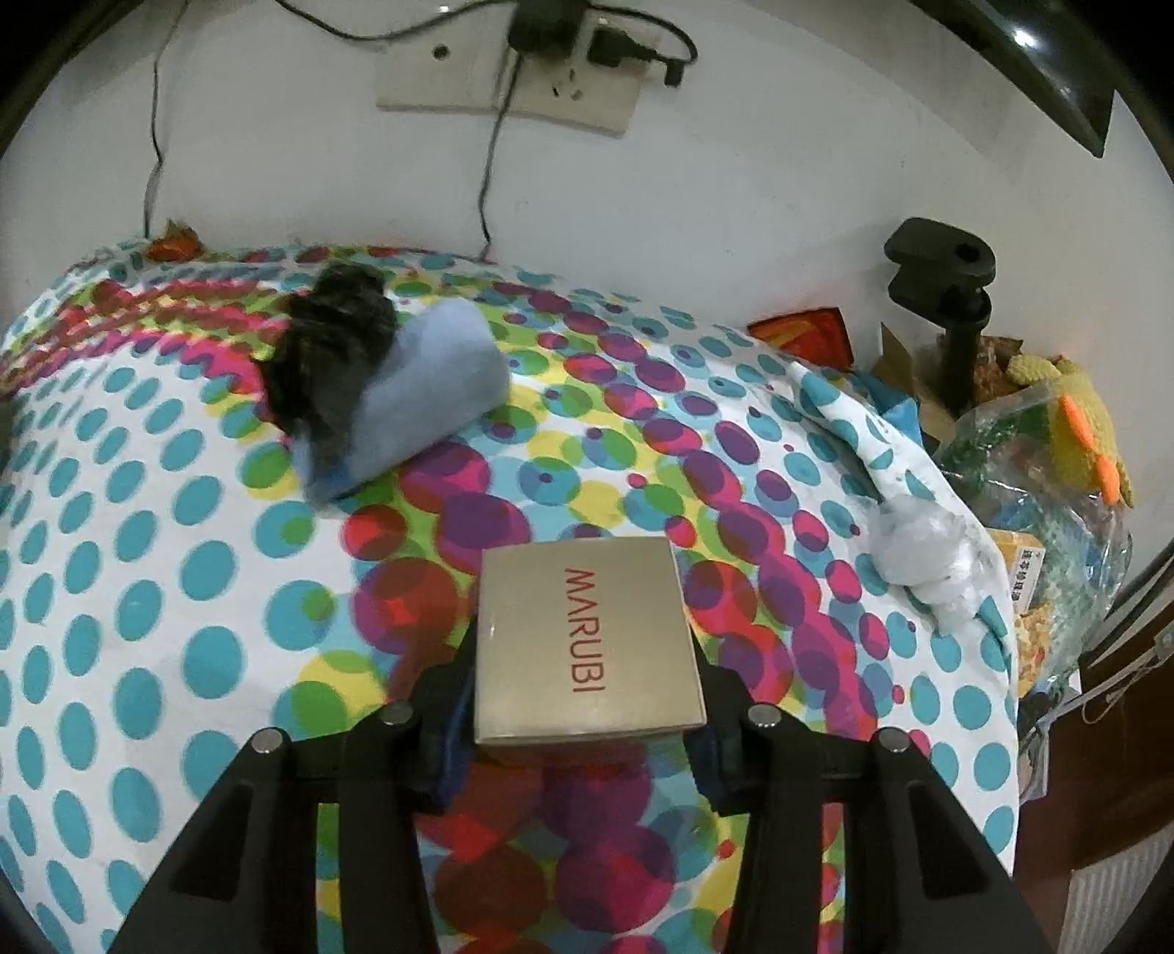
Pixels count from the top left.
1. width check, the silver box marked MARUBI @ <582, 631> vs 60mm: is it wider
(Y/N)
N
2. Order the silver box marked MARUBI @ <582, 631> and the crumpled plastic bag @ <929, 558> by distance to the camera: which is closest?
Should be the silver box marked MARUBI.
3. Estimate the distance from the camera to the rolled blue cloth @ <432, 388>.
148mm.
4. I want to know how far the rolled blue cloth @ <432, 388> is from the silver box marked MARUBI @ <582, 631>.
My estimate is 104mm.
